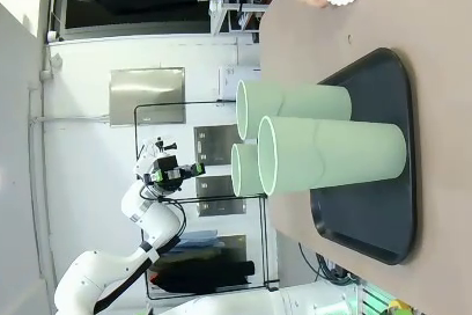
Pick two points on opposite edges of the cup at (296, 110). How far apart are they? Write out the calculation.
Physical size ≈ 17.1 cm
Edge pixels: (236, 110), (351, 110)
Size in the image = 351 - 236 = 115 px
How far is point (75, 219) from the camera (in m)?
4.094
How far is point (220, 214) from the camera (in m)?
4.366
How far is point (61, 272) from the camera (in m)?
4.081
